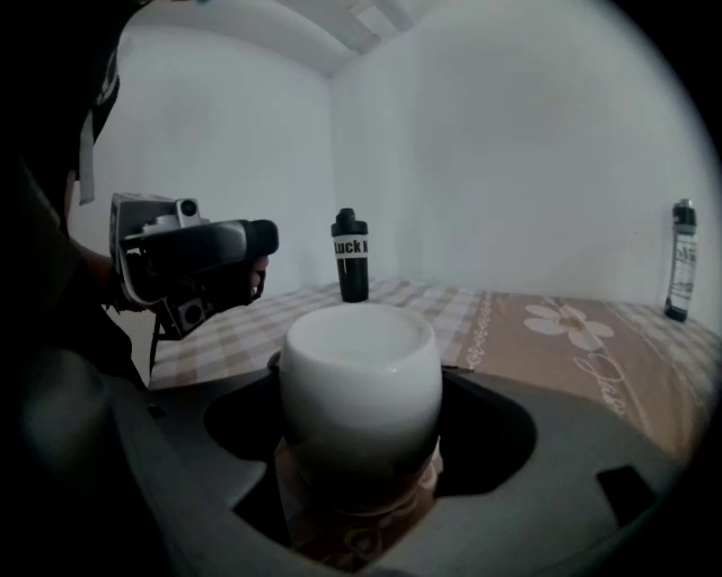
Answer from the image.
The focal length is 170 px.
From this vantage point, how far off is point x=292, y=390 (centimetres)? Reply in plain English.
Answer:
The range from the camera to point x=292, y=390 is 6.6 cm.
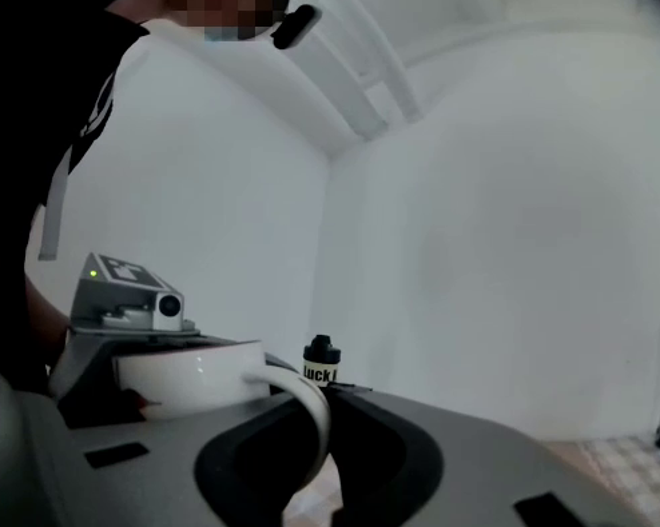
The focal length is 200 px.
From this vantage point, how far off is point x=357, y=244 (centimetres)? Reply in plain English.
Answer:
The range from the camera to point x=357, y=244 is 76.7 cm.
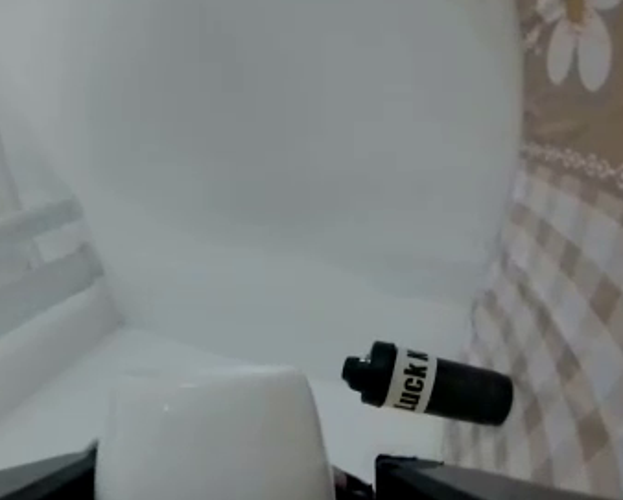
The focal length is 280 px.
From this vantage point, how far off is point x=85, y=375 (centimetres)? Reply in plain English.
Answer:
The range from the camera to point x=85, y=375 is 64.9 cm.
